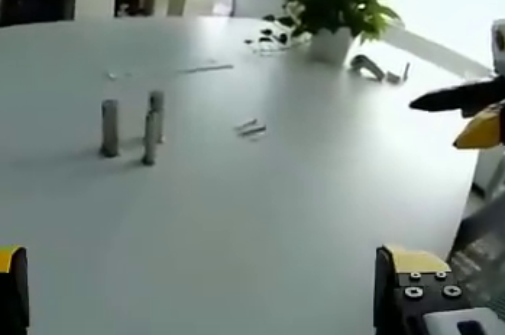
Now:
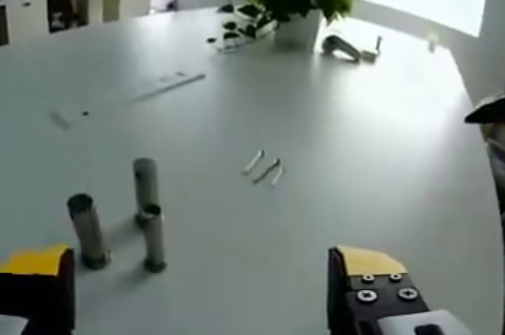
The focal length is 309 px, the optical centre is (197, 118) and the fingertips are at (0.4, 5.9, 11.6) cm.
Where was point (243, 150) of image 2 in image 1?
[242, 116]
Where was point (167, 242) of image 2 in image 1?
[159, 151]
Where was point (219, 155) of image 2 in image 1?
[222, 116]
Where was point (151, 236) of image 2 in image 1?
[148, 133]
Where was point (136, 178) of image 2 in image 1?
[150, 102]
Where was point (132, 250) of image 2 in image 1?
[136, 151]
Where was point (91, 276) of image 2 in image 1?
[100, 161]
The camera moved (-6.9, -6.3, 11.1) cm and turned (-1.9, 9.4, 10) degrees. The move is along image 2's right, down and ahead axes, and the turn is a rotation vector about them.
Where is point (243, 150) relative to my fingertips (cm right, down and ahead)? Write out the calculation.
Match in image 1: (242, 116)
Lens distortion: small
With the camera's turn undone = (242, 116) rotated by (1.9, -9.4, -10) degrees = (189, 103)
Shift in x = 189 − 243 = -54 px
Pixels from centre = 189 − 197 = -8 px
Depth = (focal length × move right − pixels from centre × move ahead) ÷ shift = (309 × (-6.9) − (-8) × 11.1) ÷ (-54) = (-2132.1 − (-88.8)) ÷ (-54) = -2043.3 ÷ (-54) = 37.8 cm
Right of the camera ≈ 5.8 cm
Down from the camera ≈ 4.0 cm
From the fingertips = (right, down, depth) − fingertips = (5.8, 4.0, 37.8) − (0.4, 5.9, 11.6) = (5.4, -1.9, 26.2) cm
If I closed now, would that point be between the fingertips? no
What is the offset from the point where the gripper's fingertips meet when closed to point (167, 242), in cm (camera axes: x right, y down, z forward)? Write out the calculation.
Match in image 1: (159, 151)
Lens distortion: too large to triangulate
Estimated depth ≈ 24.6 cm
Right of the camera ≈ -2.5 cm
Down from the camera ≈ 10.6 cm
From the fingertips = (right, down, depth) − fingertips = (-2.5, 10.6, 24.6) − (0.4, 5.9, 11.6) = (-2.9, 4.7, 13.0) cm
If I closed now, would that point be between the fingertips? no
